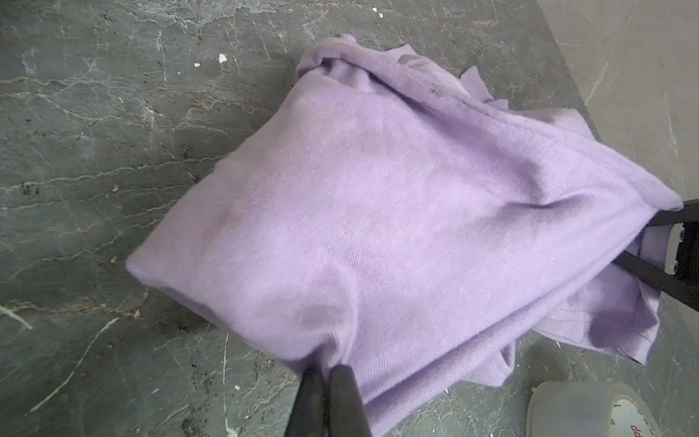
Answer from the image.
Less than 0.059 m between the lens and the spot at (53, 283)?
No
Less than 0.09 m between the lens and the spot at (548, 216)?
No
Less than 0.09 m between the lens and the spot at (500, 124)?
No
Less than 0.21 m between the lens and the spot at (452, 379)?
Yes
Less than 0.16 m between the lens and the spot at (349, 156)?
Yes
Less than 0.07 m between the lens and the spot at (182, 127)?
No
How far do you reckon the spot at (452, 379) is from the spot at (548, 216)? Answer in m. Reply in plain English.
The real-world distance between the spot at (452, 379) and the spot at (548, 216) is approximately 0.07 m.
